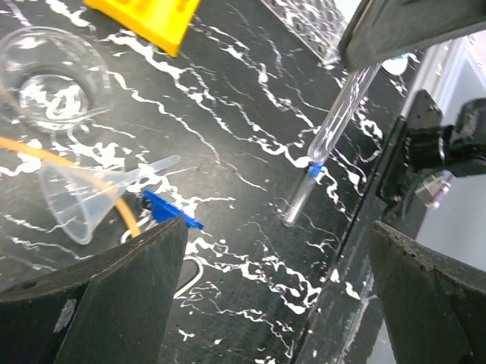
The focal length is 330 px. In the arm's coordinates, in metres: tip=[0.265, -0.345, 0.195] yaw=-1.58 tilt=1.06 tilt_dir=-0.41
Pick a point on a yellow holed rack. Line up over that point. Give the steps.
Yellow holed rack: pixel (156, 19)
Going straight down, the gripper lands at: (164, 213)
Gap right in the image ~ -0.017 m
Gap up in the image ~ 0.167 m
Image right, in the arm's axes = (cos(yaw), sin(yaw)) = (cos(-1.58), sin(-1.58)) = (-0.009, -1.000)
Image up, in the arm's axes = (-sin(yaw), cos(yaw)) = (1.000, -0.009)
Move = gap right * image right + gap up * image up = -0.017 * (-0.009, -1.000) + 0.167 * (1.000, -0.009) = (0.167, 0.015) m
Target = tip + move = (0.265, -0.345) + (0.167, 0.015) = (0.432, -0.330) m
Length of the move = sqrt(0.167**2 + 0.015**2) = 0.168 m
Lined up before moving (within 0.02 m)? 0.168 >= 0.02, so no
